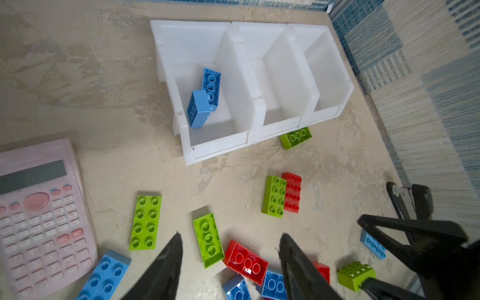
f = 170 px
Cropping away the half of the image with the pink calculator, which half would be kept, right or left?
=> Right
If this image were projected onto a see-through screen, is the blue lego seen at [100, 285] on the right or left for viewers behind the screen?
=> Right
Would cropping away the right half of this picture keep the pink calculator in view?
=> Yes
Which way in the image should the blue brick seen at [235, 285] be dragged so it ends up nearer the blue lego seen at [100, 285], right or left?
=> Left
